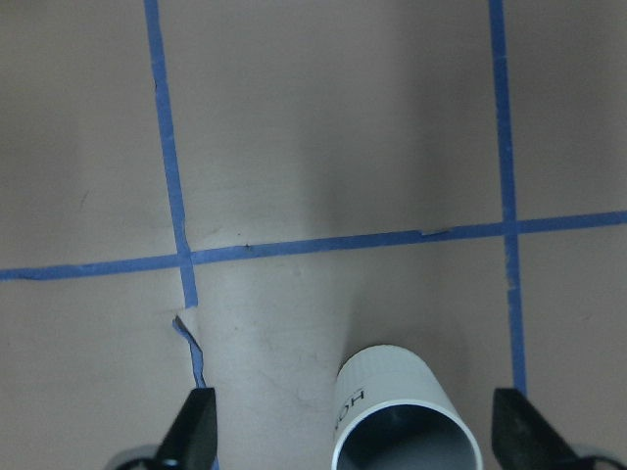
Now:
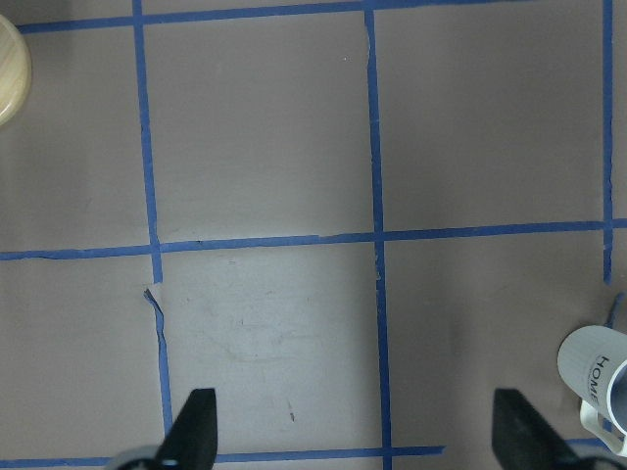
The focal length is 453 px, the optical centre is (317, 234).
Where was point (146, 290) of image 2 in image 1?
[175, 318]
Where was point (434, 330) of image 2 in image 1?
[592, 357]
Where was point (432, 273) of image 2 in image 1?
[590, 277]
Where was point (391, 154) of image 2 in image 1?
[529, 103]
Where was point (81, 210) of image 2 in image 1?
[76, 207]
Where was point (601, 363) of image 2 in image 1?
out of view
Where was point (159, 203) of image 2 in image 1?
[187, 192]
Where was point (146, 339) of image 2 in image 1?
[180, 386]
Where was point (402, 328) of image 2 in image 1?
[546, 357]
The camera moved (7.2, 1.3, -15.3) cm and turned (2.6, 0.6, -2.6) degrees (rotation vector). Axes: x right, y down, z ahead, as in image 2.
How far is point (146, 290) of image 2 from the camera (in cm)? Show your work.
Match in image 1: (175, 318)
Lens distortion: small
Corrected for the turn = (175, 318) rotated by (-2.6, -0.6, 2.6) degrees = (164, 333)
Shift in y = 333 − 290 = 43 px
Pixels from centre = 333 − 234 = 99 px
Depth = (focal length × move down − pixels from centre × move ahead) / shift = (453 × 1.3 − 99 × (-15.3)) / 43 = (588.9 − (-1514.7)) / 43 = 2103.6 / 43 = 48.9 cm
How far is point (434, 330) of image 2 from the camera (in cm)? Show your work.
Match in image 1: (592, 357)
Lens distortion: small
Corrected for the turn = (592, 357) rotated by (-2.6, -0.6, 2.6) degrees = (583, 391)
Shift in x = 583 − 434 = 149 px
Pixels from centre = 583 − 317 = 266 px
Depth = (focal length × move right − pixels from centre × move ahead) / shift = (453 × 7.2 − 266 × (-15.3)) / 149 = (3261.6 − (-4069.8)) / 149 = 7331.4 / 149 = 49.2 cm
